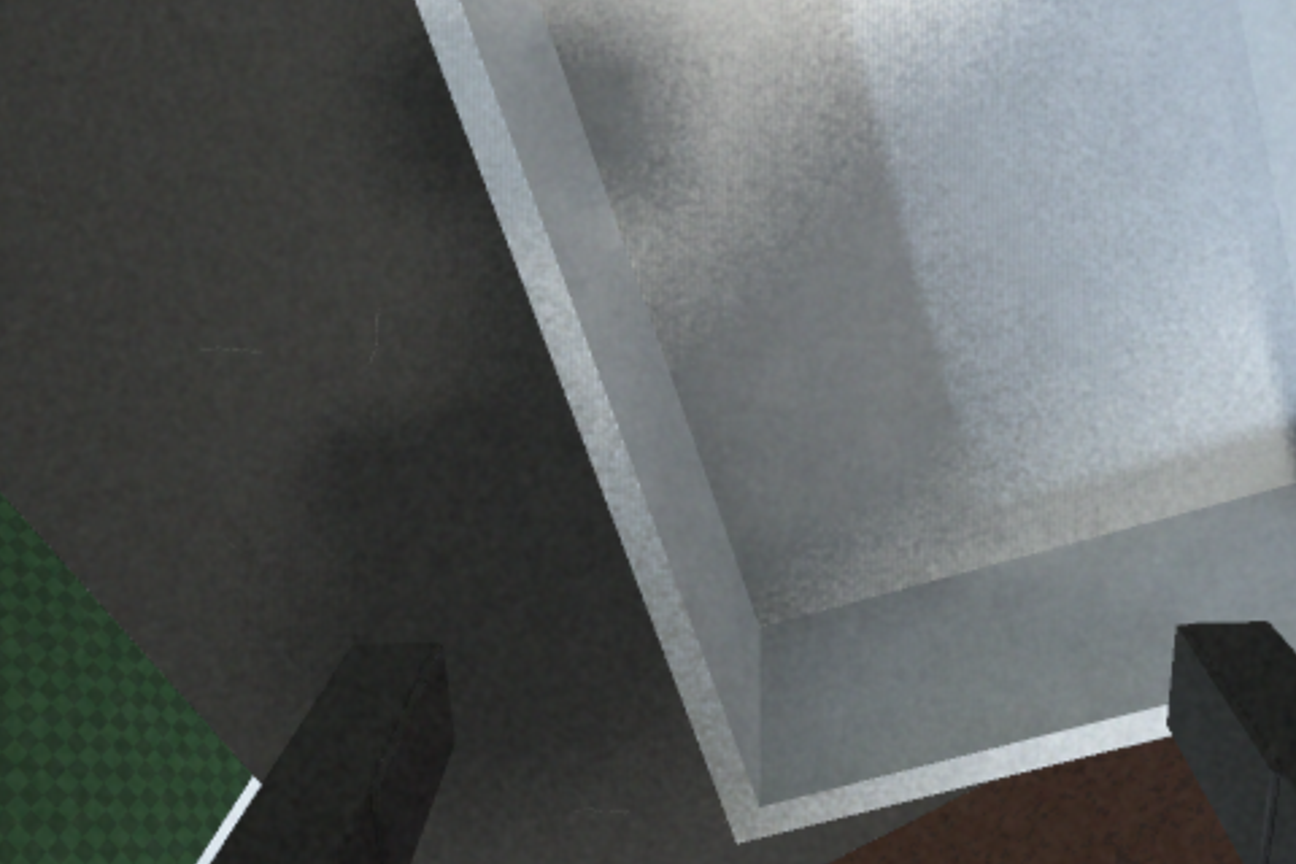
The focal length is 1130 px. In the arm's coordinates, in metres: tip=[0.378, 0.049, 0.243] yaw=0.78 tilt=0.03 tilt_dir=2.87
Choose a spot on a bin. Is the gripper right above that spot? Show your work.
Bin: at (967, 182)
Going straight down, the gripper lands at: (782, 318)
Gap right in the image ~ 0.044 m
Gap up in the image ~ 0.031 m
Image right, in the arm's axes = (cos(yaw), sin(yaw)) = (cos(0.78), sin(0.78)) = (0.711, 0.703)
Image up, in the arm's axes = (-sin(yaw), cos(yaw)) = (-0.703, 0.711)
Move = gap right * image right + gap up * image up = 0.044 * (0.711, 0.703) + 0.031 * (-0.703, 0.711) = (0.009, 0.053) m
Target = tip + move = (0.378, 0.049) + (0.009, 0.053) = (0.387, 0.102) m
Distance to move = sqrt(0.009**2 + 0.053**2) = 0.054 m
Lined up (within 0.02 m)? 0.054 >= 0.02, so no
